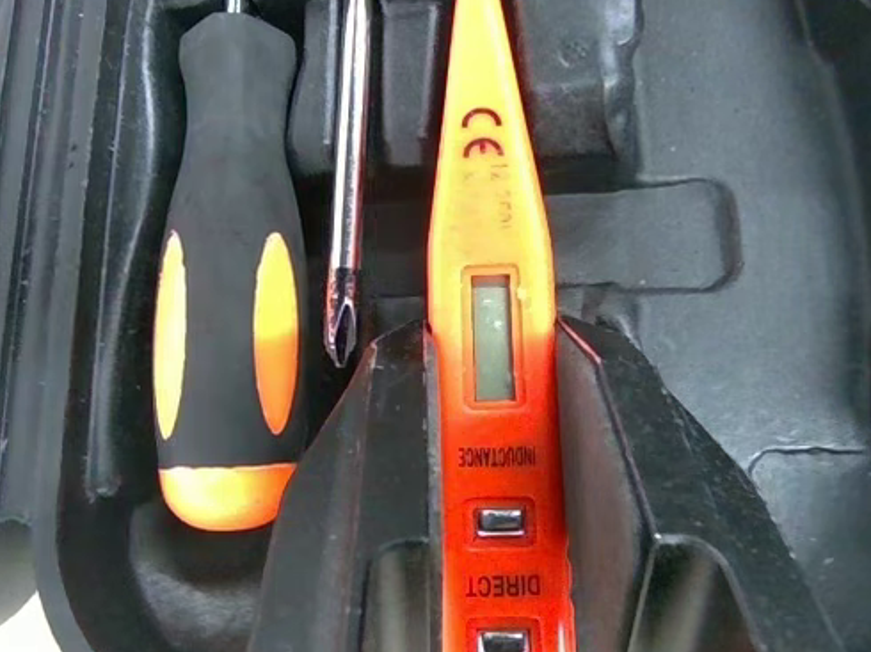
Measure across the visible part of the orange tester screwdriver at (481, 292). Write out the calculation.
Actual size ≈ 1.6 cm
Edges: (430, 295), (554, 288)
Size in the image = √((554 - 430)² + (295 - 288)²) = 124 px
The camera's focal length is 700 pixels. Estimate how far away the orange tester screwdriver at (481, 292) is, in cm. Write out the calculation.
Distance = focal length × actual size / size in the image = 700 × 1.6 / 124 = 9.0 cm
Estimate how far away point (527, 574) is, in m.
0.087
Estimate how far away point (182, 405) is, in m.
0.101
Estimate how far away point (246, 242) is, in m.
0.104
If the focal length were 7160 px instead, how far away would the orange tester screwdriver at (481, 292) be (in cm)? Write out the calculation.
Distance = focal length × actual size / size in the image = 7160 × 1.6 / 124 = 92.4 cm
